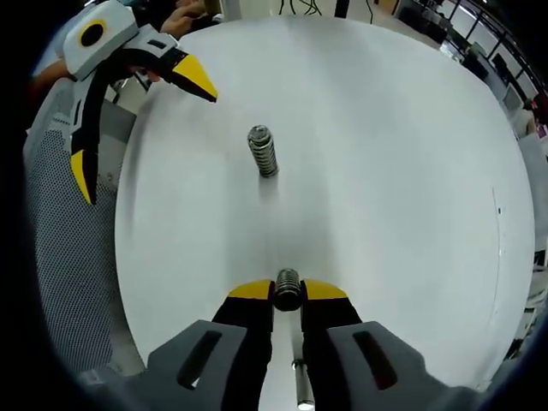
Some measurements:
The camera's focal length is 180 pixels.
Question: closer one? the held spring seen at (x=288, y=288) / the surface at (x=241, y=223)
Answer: Between the held spring seen at (x=288, y=288) and the surface at (x=241, y=223), the lens is nearest to the held spring seen at (x=288, y=288).

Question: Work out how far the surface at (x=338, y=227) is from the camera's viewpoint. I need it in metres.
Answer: The estimated depth of the surface at (x=338, y=227) from the camera is 0.141 m.

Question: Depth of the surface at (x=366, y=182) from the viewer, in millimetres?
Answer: The surface at (x=366, y=182) is at a depth of 148 mm.

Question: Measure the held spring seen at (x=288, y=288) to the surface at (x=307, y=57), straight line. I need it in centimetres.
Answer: The held spring seen at (x=288, y=288) and the surface at (x=307, y=57) are 27.1 cm apart.

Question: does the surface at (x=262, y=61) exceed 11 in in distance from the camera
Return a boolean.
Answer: False

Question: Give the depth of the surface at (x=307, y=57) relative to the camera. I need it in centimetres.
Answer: Looking through the camera, the surface at (x=307, y=57) is about 19.1 cm away.

